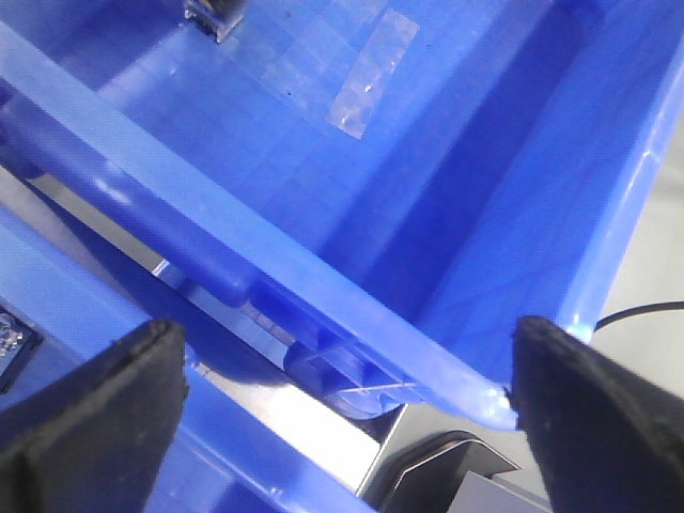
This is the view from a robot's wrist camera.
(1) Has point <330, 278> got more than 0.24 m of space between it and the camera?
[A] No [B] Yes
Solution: A
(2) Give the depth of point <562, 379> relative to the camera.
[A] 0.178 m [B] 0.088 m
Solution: B
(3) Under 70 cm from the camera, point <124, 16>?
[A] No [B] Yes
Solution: B
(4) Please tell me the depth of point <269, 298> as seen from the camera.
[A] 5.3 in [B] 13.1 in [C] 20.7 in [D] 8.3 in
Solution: D
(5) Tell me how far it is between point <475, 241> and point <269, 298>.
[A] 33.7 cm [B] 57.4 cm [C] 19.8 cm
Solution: C
